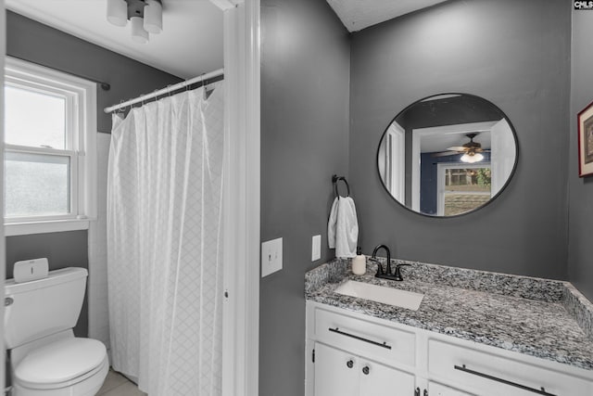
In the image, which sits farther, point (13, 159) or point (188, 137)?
point (13, 159)

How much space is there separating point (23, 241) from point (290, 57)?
2.06 metres

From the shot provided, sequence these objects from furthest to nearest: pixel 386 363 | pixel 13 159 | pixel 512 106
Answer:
pixel 13 159, pixel 512 106, pixel 386 363

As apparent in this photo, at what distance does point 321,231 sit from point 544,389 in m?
1.03

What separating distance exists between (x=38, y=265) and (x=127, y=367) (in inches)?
36.8

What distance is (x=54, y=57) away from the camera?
196cm

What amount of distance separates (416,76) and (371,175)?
62 cm

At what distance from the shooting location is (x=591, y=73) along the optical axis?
1084mm

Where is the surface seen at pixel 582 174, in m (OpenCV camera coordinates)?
(1.14, -0.09, 1.12)

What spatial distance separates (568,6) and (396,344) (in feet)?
5.62

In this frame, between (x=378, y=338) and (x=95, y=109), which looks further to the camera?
(x=95, y=109)

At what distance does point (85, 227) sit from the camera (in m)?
2.15

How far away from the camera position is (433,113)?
1.59m

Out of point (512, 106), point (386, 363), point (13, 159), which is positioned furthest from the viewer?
point (13, 159)

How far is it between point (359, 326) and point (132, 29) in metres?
2.17

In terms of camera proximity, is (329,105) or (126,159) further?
(126,159)

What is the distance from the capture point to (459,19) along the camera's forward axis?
4.97 ft

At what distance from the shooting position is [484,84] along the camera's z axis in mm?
1461

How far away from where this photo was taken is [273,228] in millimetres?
1188

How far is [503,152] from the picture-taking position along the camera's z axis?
142cm

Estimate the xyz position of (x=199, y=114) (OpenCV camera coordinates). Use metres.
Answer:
(-0.54, -0.46, 1.55)

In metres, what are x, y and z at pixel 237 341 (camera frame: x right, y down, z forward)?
(-0.22, 0.54, 1.06)

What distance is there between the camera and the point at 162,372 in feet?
5.55
